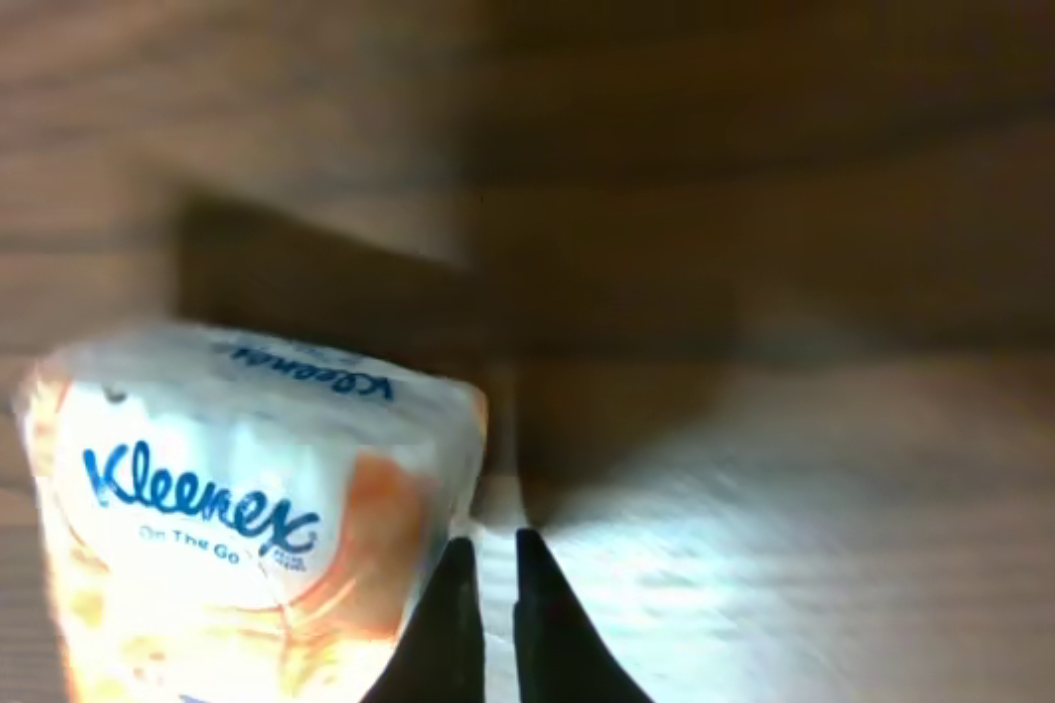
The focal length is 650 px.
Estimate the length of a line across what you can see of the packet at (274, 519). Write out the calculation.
Real span ≈ 5.8 cm
Endpoints: (42, 519), (452, 519)
Span in pixels = 452 − 42 = 410 px
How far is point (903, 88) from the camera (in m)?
0.070
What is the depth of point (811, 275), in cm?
7.9
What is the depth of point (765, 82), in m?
0.073
